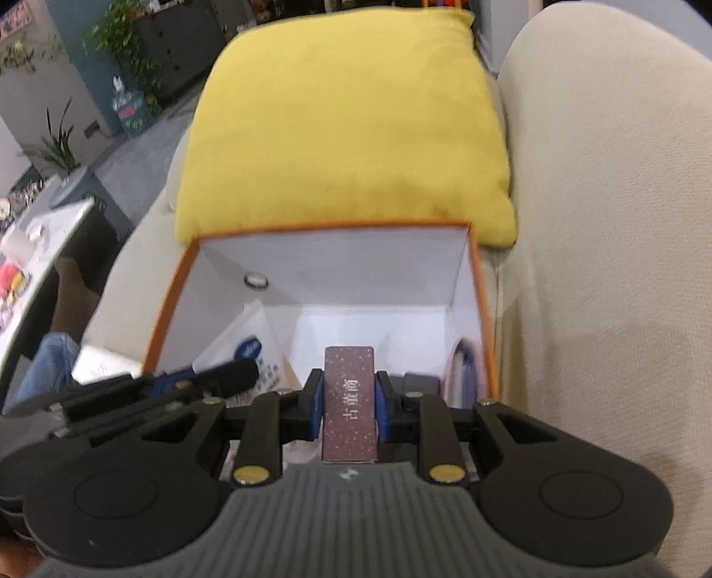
Where in the image can you see the maroon box? If it isn't there, say 'missing'.
(x=349, y=402)
Which is nearer to us in this shot, point (x=159, y=106) or point (x=438, y=214)?
Point (x=438, y=214) is closer.
Point to a sofa. If it isn't there, say 'missing'.
(x=600, y=266)
Point (x=421, y=106) is how far from the camera? Report lengths in inches.
I'd estimate 11.6 inches.
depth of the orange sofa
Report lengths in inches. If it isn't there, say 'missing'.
missing
